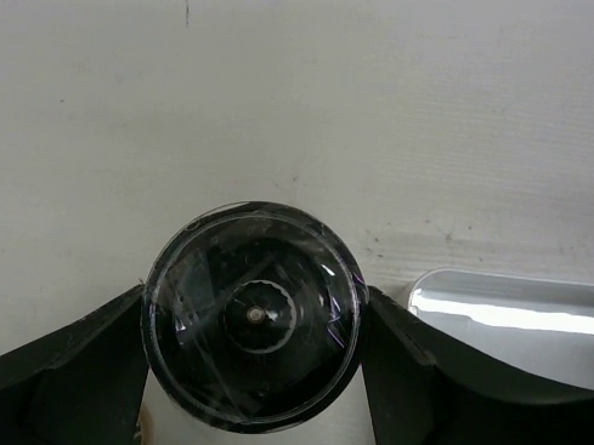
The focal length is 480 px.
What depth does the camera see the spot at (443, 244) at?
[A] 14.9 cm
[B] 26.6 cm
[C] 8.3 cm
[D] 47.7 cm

B

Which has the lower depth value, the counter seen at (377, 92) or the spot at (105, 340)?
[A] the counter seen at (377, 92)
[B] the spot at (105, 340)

B

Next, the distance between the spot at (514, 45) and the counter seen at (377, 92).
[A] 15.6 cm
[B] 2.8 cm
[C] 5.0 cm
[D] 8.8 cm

D

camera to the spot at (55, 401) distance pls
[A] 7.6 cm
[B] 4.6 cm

A

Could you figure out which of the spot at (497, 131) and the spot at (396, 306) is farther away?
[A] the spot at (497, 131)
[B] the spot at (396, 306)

A

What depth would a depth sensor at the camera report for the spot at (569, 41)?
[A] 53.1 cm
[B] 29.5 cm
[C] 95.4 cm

B

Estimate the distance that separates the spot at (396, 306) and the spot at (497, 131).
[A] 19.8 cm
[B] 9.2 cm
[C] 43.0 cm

A

